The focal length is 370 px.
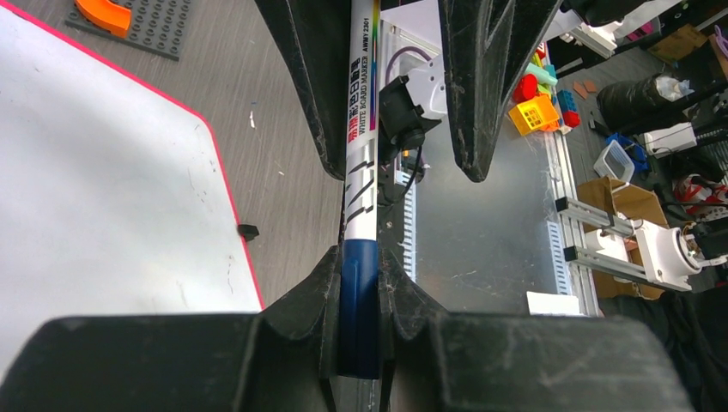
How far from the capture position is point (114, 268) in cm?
25.5

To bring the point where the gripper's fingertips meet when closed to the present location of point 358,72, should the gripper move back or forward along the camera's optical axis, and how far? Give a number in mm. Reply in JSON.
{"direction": "back", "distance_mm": 24}

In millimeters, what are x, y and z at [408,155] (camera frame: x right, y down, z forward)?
(77, -92, 646)

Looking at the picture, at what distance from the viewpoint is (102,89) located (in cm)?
30.9

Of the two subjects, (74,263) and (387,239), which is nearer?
(74,263)

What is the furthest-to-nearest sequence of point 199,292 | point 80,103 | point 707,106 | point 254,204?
point 707,106 → point 254,204 → point 199,292 → point 80,103

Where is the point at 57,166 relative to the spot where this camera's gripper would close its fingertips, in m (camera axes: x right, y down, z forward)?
(-0.198, -0.046, 0.091)

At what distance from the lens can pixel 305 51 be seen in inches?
4.50

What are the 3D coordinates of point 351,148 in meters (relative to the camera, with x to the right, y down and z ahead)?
(-0.004, -0.019, 0.120)

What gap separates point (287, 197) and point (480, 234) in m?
0.36

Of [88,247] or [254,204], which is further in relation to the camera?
[254,204]

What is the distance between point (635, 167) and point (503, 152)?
9.426 ft

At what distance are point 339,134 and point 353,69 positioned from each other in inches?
0.87

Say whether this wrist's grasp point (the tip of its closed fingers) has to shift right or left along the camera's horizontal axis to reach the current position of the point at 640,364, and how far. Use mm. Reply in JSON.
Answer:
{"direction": "right", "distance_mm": 26}

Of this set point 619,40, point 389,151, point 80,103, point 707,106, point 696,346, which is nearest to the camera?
point 80,103

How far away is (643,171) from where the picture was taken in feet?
9.95

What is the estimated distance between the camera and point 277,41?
0.12 metres

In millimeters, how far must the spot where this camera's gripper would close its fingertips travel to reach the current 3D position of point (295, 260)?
358

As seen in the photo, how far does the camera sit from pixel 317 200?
540mm

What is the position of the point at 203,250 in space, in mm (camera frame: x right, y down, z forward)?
(-156, 41, 361)

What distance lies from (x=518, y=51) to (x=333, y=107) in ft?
0.20

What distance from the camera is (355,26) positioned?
0.426 ft

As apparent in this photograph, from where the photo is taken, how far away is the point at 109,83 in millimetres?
320

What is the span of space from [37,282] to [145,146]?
0.17 meters

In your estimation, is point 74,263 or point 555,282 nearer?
point 74,263

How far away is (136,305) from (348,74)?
0.23m

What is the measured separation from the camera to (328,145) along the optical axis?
0.12 m
